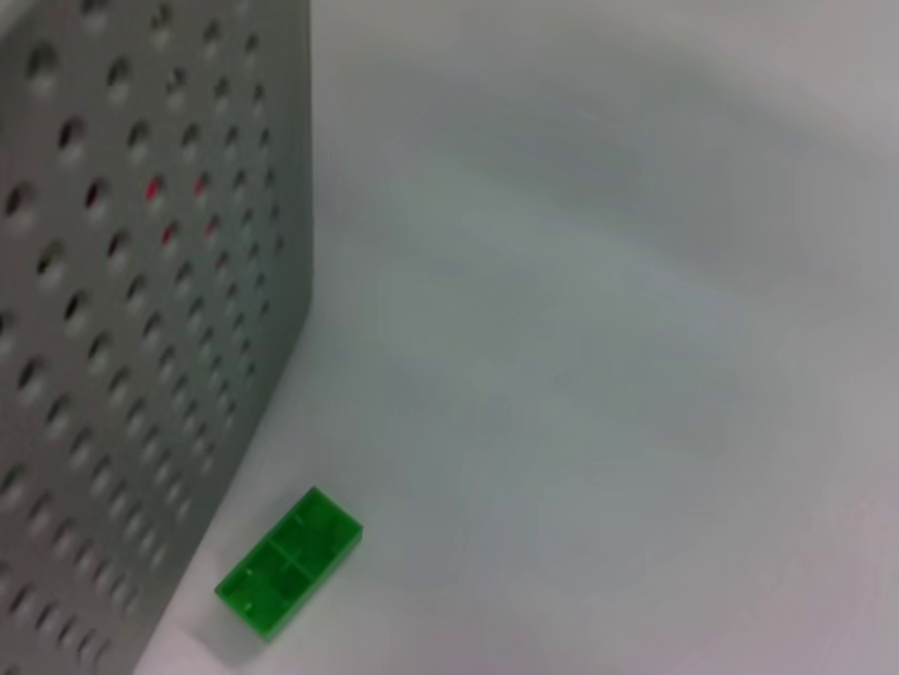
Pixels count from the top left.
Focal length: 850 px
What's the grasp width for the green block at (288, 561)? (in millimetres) around 17 mm
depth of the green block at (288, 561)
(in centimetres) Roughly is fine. around 19 cm
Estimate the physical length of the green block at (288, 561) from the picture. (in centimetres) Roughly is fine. around 3 cm
